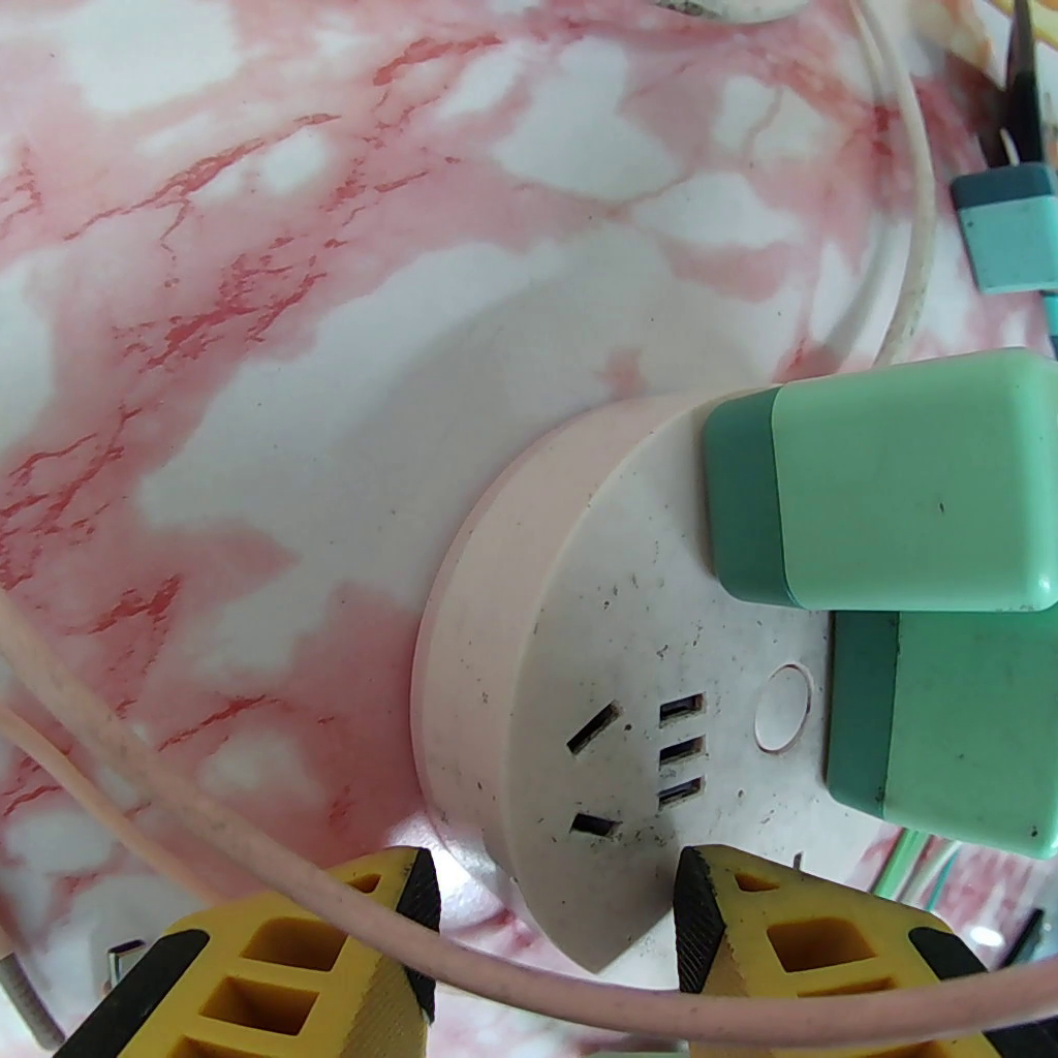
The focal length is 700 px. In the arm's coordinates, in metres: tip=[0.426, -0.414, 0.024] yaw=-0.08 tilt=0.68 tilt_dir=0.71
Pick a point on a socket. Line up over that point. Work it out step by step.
Socket: at (608, 714)
Where the gripper would land: (516, 853)
Error right in the image: about 0.005 m
Error up in the image: about 0.023 m
Image right, in the arm's axes = (cos(yaw), sin(yaw)) = (cos(-0.08), sin(-0.08)) = (0.997, -0.080)
Image up, in the arm's axes = (-sin(yaw), cos(yaw)) = (0.080, 0.997)
Move = error right * image right + error up * image up = 0.005 * (0.997, -0.080) + 0.023 * (0.080, 0.997) = (0.007, 0.023) m
Goal = tip + move = (0.426, -0.414) + (0.007, 0.023) = (0.433, -0.391) m
Distance to move = sqrt(0.007^2 + 0.023^2) = 0.024 m
Lined up already (within 0.02 m)? 0.024 >= 0.02, so no
